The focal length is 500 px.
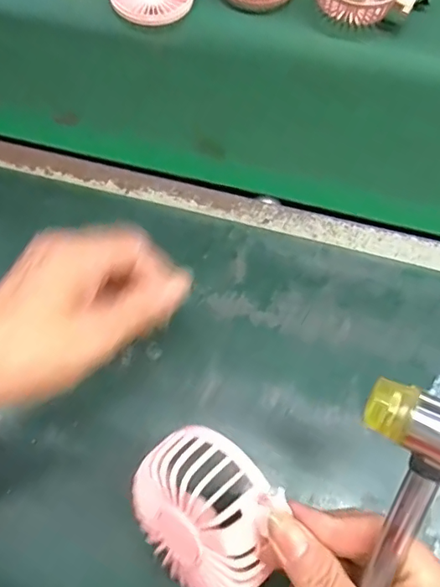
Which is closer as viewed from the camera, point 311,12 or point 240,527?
point 240,527

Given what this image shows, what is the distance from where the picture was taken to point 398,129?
1.551ft

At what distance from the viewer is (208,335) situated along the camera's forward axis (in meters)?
0.38

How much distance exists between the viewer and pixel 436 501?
347mm

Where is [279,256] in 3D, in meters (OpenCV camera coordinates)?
(0.047, -0.030, 0.402)

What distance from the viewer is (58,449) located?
13.71 inches

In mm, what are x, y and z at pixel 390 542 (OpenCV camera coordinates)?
(72, 104, 219)

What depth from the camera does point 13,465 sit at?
1.126ft

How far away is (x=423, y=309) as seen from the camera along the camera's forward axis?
39.4 centimetres

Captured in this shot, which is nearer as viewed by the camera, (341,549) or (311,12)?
(341,549)

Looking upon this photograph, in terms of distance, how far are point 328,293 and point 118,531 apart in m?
0.23

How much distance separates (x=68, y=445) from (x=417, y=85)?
17.45 inches

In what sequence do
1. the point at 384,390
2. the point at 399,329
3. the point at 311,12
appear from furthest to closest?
the point at 311,12
the point at 399,329
the point at 384,390

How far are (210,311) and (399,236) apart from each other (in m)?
0.17

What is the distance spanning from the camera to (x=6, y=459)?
1.130ft

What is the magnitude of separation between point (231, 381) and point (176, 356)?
0.04 m

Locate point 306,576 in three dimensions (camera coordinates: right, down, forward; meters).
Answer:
(0.037, 0.123, 0.226)

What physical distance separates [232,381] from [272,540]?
0.462ft

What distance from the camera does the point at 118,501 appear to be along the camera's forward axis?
342 millimetres

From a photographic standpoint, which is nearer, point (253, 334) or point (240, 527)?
point (240, 527)

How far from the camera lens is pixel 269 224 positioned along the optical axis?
418 mm

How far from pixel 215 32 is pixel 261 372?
0.36 m

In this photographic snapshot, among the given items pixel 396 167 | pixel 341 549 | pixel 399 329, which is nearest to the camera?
pixel 341 549
